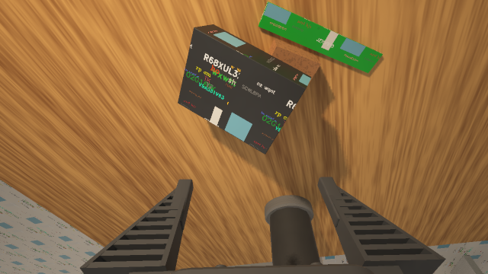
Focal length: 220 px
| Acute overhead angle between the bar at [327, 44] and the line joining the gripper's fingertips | 21 degrees |
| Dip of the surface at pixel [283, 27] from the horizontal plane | 0 degrees |
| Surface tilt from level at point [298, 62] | 0 degrees |
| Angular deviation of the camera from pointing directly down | 40 degrees |
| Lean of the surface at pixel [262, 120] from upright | 68 degrees |
